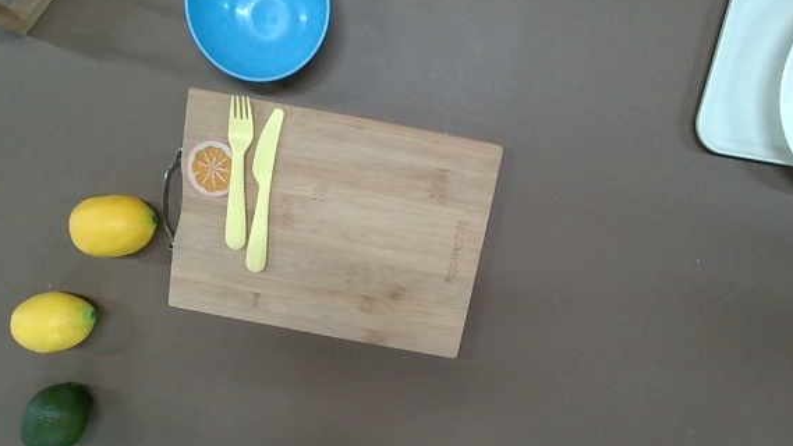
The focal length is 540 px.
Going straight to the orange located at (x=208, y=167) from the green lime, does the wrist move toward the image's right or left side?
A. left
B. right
B. right

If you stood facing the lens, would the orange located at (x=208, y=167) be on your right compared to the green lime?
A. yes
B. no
B. no

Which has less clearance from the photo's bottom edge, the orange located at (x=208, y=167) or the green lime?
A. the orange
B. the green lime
B. the green lime

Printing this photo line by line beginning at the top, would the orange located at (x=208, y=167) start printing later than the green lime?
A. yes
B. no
B. no

